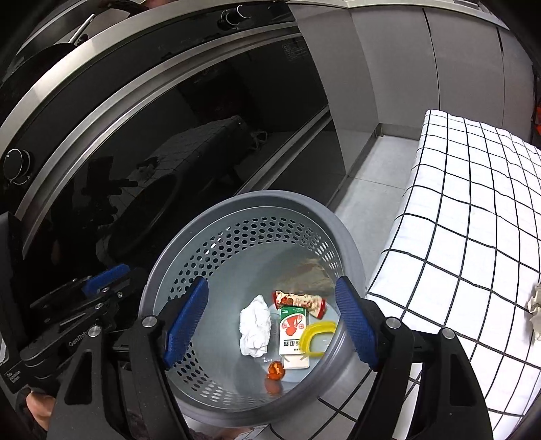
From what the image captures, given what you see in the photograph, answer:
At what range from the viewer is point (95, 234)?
238mm

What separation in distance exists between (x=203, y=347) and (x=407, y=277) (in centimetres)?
30.0

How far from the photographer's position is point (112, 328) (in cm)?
9.2

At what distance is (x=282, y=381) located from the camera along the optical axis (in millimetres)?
318

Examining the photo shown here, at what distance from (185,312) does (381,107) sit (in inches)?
46.23

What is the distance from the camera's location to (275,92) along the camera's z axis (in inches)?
15.50

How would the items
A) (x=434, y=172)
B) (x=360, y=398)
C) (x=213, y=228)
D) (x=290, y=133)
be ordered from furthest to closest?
(x=290, y=133) → (x=213, y=228) → (x=434, y=172) → (x=360, y=398)

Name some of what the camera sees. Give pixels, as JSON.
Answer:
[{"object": "white checked cloth", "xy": [473, 237]}, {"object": "dark glass oven door", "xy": [142, 135]}]

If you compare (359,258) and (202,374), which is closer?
(359,258)

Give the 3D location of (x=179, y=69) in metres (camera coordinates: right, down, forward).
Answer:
(-0.152, -0.264, 0.239)

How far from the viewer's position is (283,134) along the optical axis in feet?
1.491

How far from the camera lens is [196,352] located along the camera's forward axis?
257 mm

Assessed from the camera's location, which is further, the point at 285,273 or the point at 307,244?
the point at 285,273

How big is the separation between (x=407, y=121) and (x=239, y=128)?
36.84 inches

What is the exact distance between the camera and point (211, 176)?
0.361m

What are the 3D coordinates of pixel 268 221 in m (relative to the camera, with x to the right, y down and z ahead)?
(-0.005, -0.013, 0.284)

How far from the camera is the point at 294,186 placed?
543mm

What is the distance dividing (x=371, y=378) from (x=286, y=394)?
6.3 cm
